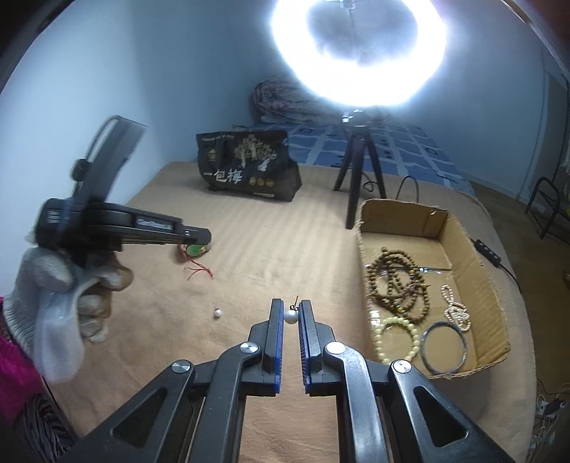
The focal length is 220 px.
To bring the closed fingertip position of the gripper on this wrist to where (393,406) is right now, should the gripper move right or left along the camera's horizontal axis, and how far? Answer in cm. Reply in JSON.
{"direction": "right", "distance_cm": 3.5}

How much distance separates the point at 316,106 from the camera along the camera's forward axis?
0.929 metres

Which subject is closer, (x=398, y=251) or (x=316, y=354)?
(x=316, y=354)

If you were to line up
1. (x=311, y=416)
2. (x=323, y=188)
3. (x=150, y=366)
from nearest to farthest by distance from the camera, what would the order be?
(x=311, y=416) < (x=150, y=366) < (x=323, y=188)

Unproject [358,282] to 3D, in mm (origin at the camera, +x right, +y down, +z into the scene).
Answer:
(96, 47, 283)

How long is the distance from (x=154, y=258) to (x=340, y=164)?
54.5 cm

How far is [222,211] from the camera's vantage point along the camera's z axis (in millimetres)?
429

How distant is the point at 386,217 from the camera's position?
1.070 ft

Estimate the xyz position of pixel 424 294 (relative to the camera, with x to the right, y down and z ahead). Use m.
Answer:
(0.185, 0.063, 0.248)

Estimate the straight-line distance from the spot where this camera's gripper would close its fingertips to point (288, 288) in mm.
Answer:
157

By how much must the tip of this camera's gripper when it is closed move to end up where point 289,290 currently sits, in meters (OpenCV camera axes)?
(0.002, 0.020, 0.154)

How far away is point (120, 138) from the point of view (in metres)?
0.114

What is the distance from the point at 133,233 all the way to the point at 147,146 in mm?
614

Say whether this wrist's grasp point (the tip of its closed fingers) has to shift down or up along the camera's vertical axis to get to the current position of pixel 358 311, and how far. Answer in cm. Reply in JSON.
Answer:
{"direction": "down", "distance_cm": 4.2}

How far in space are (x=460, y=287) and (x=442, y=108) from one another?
4.959 feet

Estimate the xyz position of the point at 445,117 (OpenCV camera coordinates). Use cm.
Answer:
(110.9, -91.5, 102.9)

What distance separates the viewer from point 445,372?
0.168 m

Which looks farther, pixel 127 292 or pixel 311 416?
pixel 127 292

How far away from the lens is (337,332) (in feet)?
0.766

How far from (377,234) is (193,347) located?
31.9 cm

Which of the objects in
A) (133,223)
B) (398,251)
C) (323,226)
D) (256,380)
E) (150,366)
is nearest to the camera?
(256,380)

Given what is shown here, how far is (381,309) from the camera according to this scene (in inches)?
9.70

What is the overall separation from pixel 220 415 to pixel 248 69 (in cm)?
132.4

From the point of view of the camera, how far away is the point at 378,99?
254mm

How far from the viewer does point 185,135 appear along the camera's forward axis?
0.675 metres

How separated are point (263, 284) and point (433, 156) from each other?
864 millimetres

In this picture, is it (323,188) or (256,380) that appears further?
(323,188)
